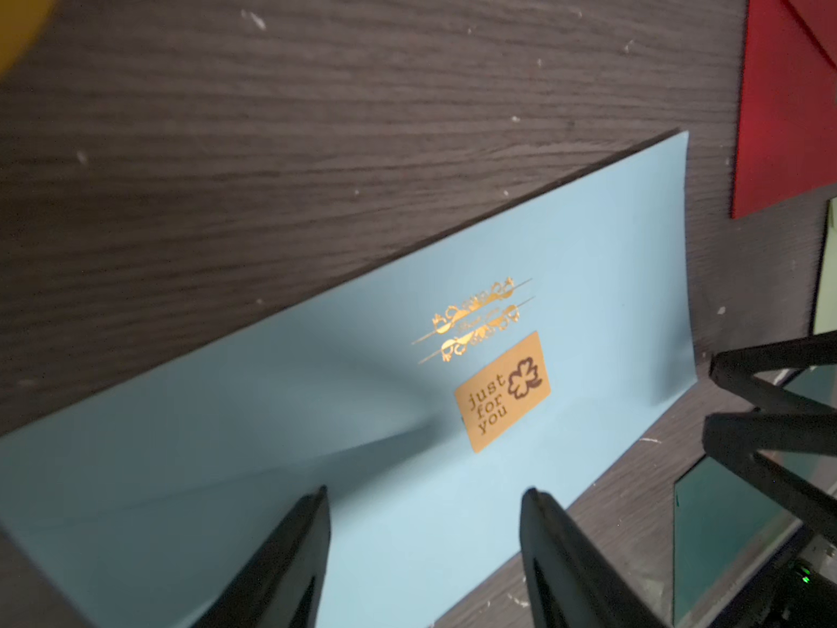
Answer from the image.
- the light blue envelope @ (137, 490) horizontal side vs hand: left
